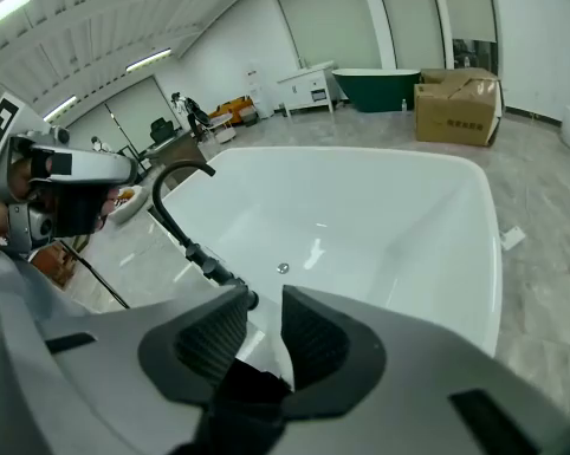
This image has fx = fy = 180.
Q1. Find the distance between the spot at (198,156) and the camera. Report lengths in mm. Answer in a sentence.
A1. Relative to the camera, the spot at (198,156) sits at a depth of 1886 millimeters.

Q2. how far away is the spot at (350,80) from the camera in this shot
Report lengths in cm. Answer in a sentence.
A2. The spot at (350,80) lies at roughly 190.7 centimeters from the camera.

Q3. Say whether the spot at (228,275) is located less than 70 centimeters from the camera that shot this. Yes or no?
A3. Yes.

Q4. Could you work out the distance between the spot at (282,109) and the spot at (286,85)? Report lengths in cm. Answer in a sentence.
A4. The actual distance between the spot at (282,109) and the spot at (286,85) is close to 83.9 centimeters.

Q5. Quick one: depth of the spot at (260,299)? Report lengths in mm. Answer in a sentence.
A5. The distance between the lens and the spot at (260,299) is 399 millimeters.

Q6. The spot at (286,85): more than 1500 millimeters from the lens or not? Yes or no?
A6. Yes.

